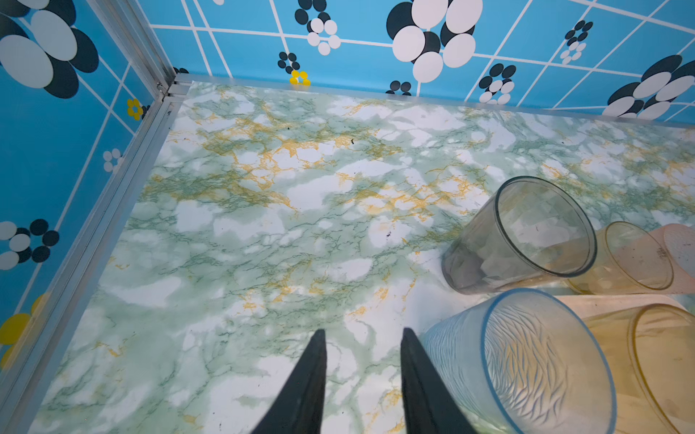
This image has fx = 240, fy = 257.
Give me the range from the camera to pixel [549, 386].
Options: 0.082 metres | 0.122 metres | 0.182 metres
0.182 metres
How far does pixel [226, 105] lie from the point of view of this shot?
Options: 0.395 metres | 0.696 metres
0.395 metres
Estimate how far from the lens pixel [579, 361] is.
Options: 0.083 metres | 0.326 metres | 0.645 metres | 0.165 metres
0.165 metres
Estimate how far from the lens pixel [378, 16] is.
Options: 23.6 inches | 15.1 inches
15.1 inches
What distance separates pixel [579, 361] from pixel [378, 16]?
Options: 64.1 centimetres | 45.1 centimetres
45.1 centimetres
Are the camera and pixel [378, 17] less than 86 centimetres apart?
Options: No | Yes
Yes
